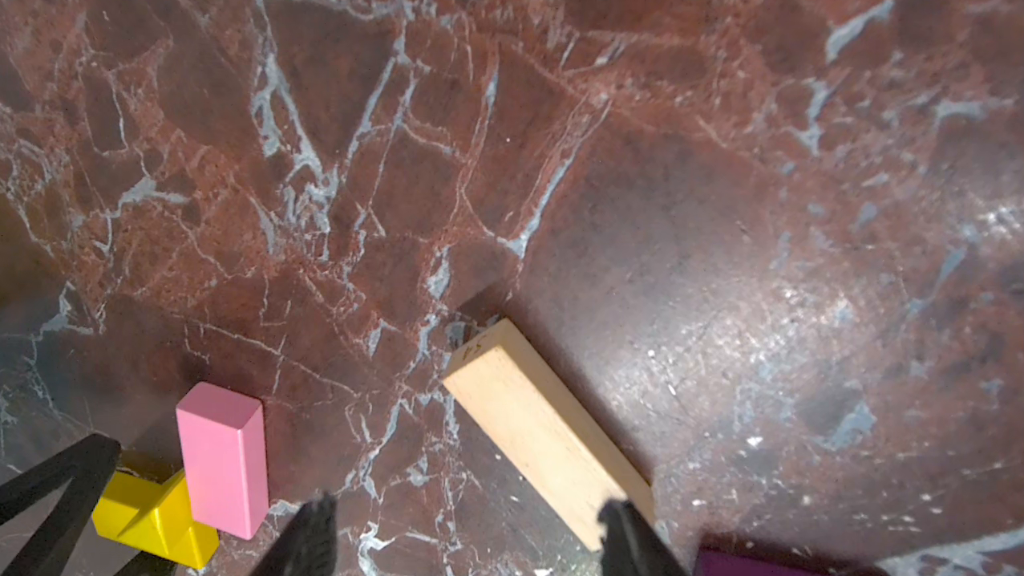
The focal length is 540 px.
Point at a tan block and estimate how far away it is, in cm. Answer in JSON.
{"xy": [545, 431], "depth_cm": 16.4}
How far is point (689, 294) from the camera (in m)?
0.151
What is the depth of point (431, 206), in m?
0.162
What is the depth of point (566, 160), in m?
0.145
